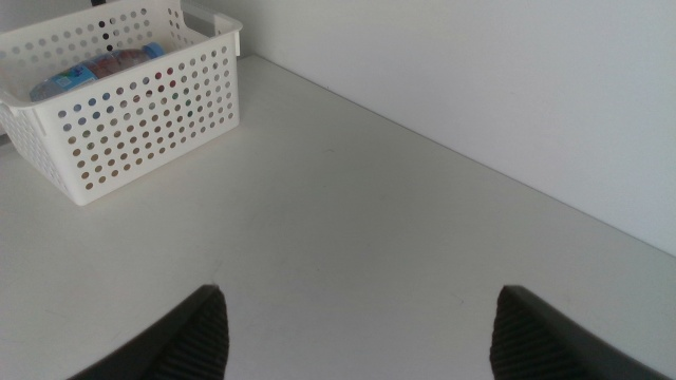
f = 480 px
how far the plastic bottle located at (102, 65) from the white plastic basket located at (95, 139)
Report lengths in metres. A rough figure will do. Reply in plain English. My estimate is 0.16m.
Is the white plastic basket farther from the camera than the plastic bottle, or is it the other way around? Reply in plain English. The plastic bottle, by depth.
